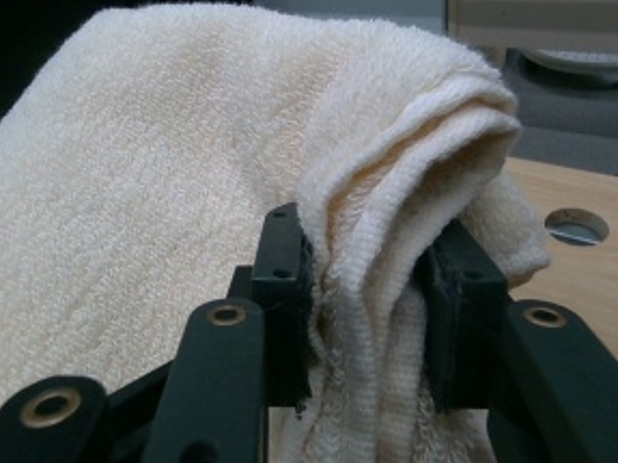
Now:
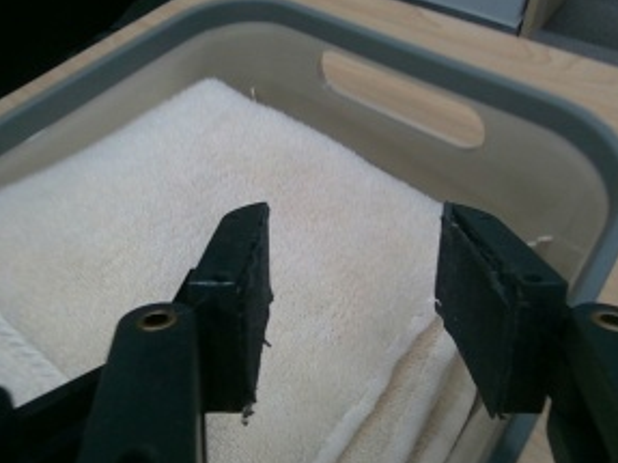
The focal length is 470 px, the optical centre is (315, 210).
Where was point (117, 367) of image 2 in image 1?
on the gripper
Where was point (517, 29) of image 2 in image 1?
hidden
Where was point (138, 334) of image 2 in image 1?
on the gripper
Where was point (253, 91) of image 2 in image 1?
hidden
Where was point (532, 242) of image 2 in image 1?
[310, 211]
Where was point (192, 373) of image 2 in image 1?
on the gripper
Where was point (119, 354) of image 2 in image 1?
on the gripper
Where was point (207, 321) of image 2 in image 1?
on the gripper
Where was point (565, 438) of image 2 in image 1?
on the gripper
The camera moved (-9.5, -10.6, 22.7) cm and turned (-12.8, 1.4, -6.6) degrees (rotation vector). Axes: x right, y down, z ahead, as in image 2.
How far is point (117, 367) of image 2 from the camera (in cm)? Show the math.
Match in image 1: it moves with the camera, so can't triangulate
Estimated depth ≈ 5.7 cm
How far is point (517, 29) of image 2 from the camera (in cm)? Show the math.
Match in image 1: hidden, so can't triangulate
Estimated depth ≈ 128.5 cm
